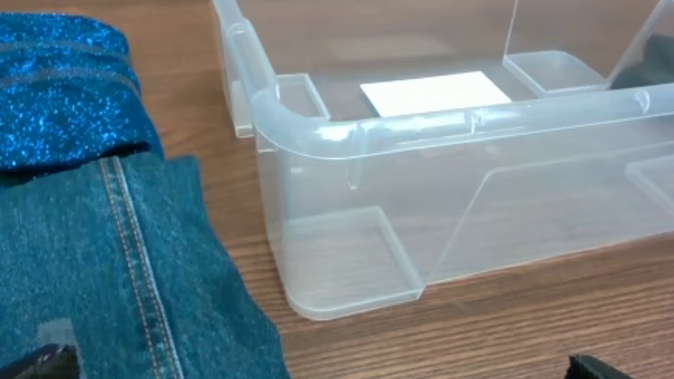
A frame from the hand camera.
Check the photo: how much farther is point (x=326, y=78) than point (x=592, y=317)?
0.166 metres

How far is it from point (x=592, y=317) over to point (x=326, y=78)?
0.282 metres

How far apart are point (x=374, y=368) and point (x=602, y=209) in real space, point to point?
0.153 metres

